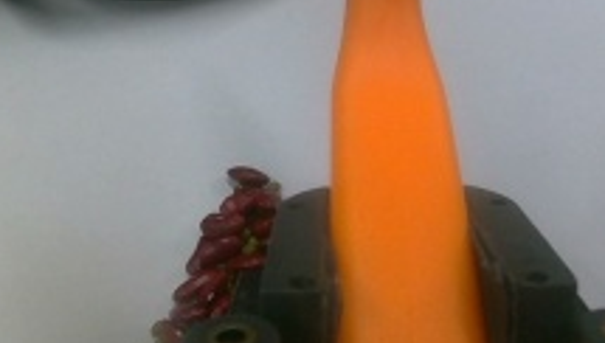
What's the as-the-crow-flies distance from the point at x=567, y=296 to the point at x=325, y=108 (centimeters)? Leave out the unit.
18.4
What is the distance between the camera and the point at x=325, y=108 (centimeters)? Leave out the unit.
25.0
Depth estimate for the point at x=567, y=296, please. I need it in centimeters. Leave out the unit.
7.2
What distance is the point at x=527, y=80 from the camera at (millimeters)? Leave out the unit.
248
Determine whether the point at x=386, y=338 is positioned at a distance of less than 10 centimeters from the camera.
Yes.
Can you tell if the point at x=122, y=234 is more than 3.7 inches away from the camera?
Yes.
